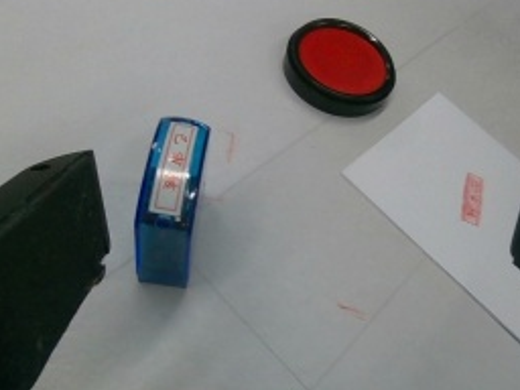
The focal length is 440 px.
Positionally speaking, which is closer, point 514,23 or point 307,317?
point 307,317

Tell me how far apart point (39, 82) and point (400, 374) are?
224mm

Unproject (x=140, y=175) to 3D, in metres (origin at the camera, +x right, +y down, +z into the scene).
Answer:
(-0.056, -0.009, 0.213)

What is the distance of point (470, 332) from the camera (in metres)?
0.203

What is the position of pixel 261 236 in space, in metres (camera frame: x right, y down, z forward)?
(0.001, 0.020, 0.208)

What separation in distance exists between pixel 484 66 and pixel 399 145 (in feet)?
0.384

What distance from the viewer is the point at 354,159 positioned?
243 mm

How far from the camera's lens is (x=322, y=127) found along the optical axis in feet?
0.825

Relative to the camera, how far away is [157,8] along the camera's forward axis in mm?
274

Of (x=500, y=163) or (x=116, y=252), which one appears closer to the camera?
(x=116, y=252)

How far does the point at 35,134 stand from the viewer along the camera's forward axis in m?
0.213

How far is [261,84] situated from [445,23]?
0.168 m

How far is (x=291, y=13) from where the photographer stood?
29.8 centimetres

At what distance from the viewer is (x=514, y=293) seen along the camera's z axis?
0.219 m

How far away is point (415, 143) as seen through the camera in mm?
259

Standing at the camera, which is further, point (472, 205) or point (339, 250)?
point (472, 205)

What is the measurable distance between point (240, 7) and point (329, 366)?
22.6 cm
